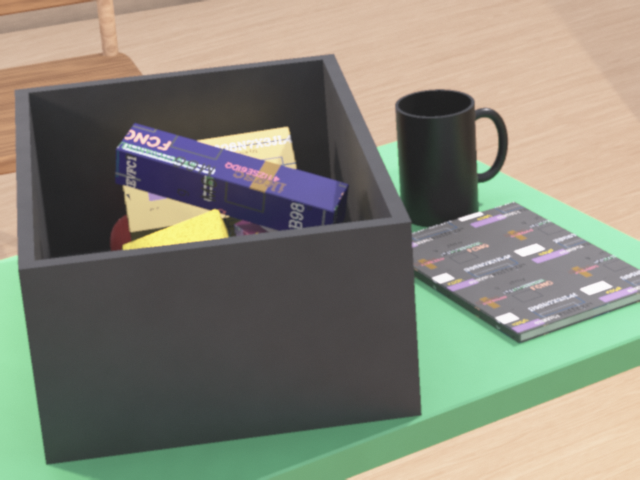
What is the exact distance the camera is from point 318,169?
1.95 meters

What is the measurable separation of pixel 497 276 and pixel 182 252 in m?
0.39

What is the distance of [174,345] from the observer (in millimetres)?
1571

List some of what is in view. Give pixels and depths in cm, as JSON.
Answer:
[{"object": "box", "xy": [227, 181], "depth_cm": 169.3}, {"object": "book", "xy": [522, 271], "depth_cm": 183.3}]

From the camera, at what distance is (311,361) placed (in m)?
1.59

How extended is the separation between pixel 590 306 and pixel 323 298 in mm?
298

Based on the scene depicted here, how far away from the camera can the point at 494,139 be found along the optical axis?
4.30m

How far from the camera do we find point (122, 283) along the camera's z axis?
1.54m

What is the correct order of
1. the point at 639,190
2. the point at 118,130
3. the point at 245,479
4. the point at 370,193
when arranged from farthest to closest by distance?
the point at 639,190
the point at 118,130
the point at 370,193
the point at 245,479

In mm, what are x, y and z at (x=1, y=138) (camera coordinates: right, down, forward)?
(-505, -161, 3231)

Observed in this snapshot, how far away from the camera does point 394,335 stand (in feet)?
5.23

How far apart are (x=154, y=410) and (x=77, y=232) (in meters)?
0.39

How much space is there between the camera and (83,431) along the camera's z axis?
5.217ft

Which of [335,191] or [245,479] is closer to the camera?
[245,479]

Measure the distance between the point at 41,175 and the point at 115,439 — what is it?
39.6cm

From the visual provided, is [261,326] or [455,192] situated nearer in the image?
[261,326]

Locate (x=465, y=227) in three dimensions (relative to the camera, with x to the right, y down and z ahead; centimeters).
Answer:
(13.8, -1.2, 192.7)

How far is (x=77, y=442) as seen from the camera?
5.228 feet
